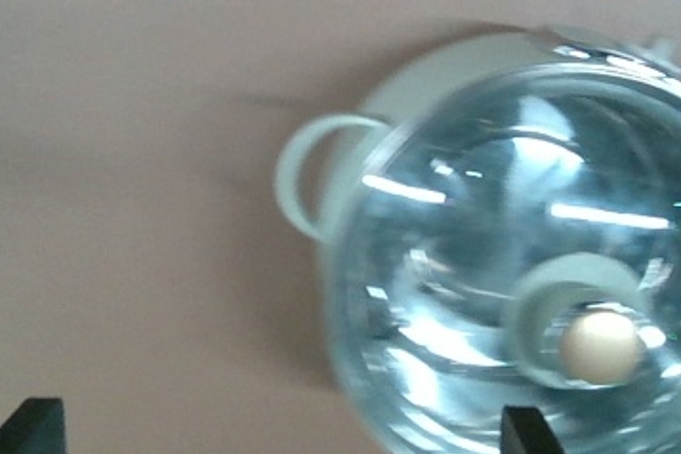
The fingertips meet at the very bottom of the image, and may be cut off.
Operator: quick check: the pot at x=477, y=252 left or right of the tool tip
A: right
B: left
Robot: A
